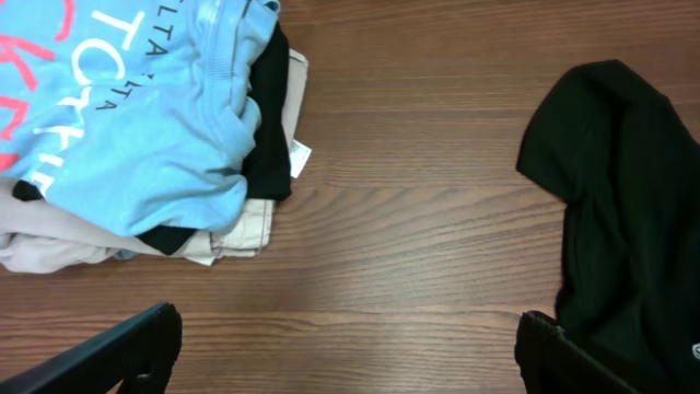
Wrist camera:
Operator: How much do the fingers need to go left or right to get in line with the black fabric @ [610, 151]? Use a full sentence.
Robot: The off-center distance of the black fabric @ [610, 151] from the gripper centerline is 28.3 cm to the right.
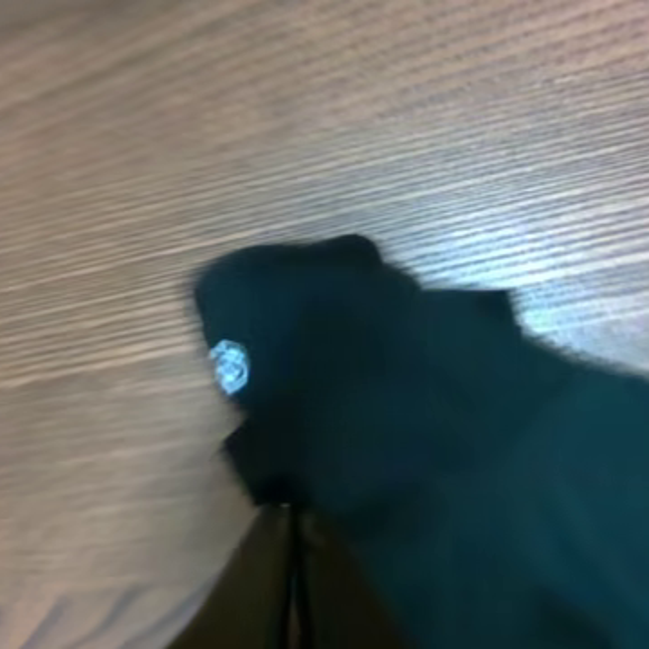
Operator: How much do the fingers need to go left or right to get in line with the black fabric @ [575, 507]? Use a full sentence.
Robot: The off-center distance of the black fabric @ [575, 507] from the gripper centerline is 10.4 cm to the right.
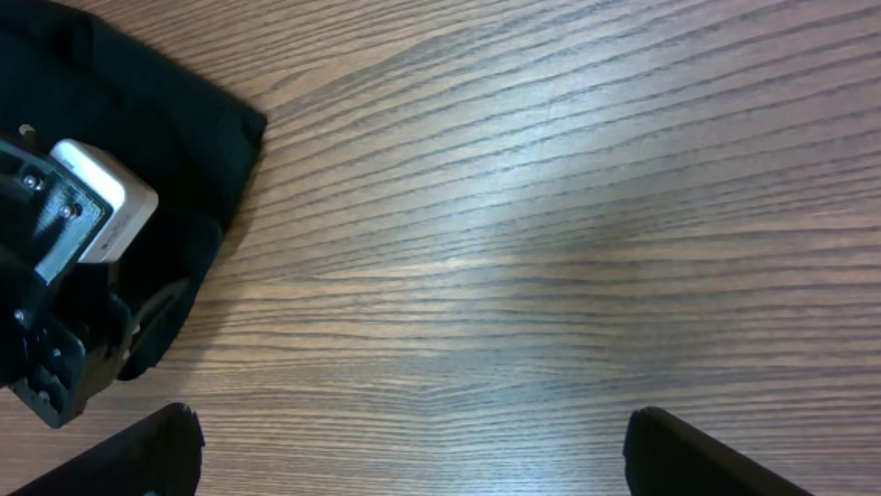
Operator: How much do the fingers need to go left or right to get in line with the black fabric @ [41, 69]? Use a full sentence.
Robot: The off-center distance of the black fabric @ [41, 69] from the gripper centerline is 24.0 cm to the left.
